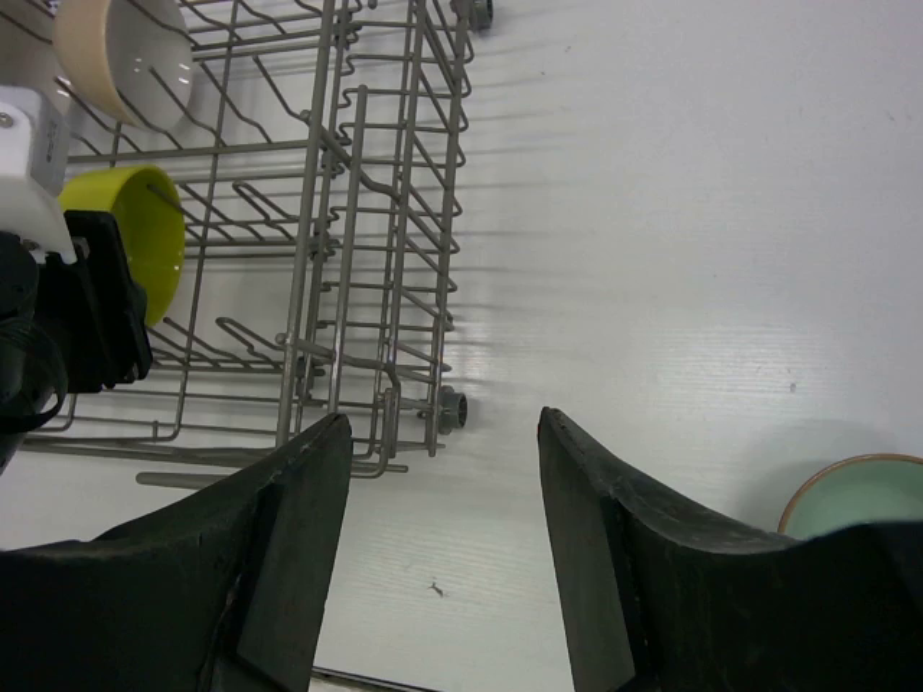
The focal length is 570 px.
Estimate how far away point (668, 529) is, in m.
0.073
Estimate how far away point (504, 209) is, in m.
0.449
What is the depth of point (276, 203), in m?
0.483
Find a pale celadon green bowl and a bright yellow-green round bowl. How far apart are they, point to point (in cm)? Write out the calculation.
Pale celadon green bowl: pixel (867, 489), depth: about 36.0 cm
Bright yellow-green round bowl: pixel (152, 227), depth: about 38.5 cm
Offset in the image plane: about 50.1 cm
Depth offset = 38.5 - 36.0 = 2.5 cm
Straight-line distance = sqrt(offset in the image plane^2 + depth offset^2) = sqrt(50.1^2 + 2.5^2) = 50.2 cm
